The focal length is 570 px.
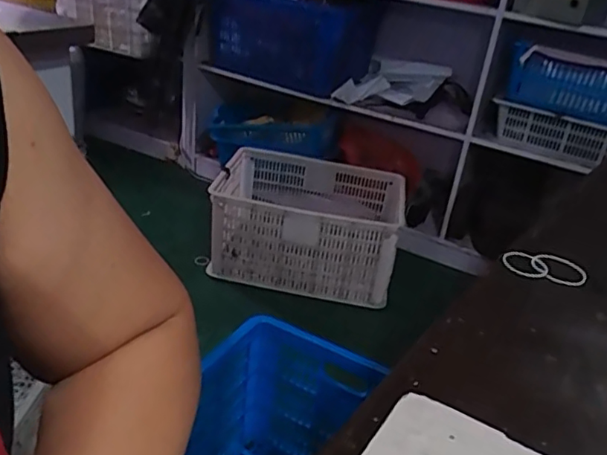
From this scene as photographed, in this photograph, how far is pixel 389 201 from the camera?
186.9 centimetres

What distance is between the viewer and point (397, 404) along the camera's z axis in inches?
16.26

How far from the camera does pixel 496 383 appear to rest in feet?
1.459

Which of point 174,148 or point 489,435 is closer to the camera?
point 489,435

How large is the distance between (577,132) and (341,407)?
0.894 m

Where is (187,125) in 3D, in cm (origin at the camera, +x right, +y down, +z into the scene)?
(-45.2, -40.0, 223.3)

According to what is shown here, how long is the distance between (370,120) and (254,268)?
613 mm

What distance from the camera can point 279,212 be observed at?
1.621 m

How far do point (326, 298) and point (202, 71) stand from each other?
92.6cm

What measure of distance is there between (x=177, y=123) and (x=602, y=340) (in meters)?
1.981

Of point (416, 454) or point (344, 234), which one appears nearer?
point (416, 454)

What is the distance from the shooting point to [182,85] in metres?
2.132

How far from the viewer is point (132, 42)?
195.3 centimetres

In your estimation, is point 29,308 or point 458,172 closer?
point 29,308

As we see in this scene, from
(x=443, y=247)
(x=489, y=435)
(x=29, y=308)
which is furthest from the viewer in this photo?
(x=443, y=247)

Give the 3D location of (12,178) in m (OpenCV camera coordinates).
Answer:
(-0.116, -0.020, 0.228)

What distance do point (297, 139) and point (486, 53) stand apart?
2.211 feet

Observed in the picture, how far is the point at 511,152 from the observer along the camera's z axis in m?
1.596

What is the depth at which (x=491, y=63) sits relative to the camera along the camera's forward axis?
1679 mm

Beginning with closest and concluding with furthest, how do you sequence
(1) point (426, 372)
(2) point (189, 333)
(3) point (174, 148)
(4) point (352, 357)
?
(2) point (189, 333)
(1) point (426, 372)
(4) point (352, 357)
(3) point (174, 148)

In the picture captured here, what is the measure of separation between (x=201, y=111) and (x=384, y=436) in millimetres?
1922

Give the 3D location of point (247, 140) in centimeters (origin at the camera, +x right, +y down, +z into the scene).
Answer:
(-20.1, -31.3, 204.8)

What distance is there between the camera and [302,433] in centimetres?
120.0
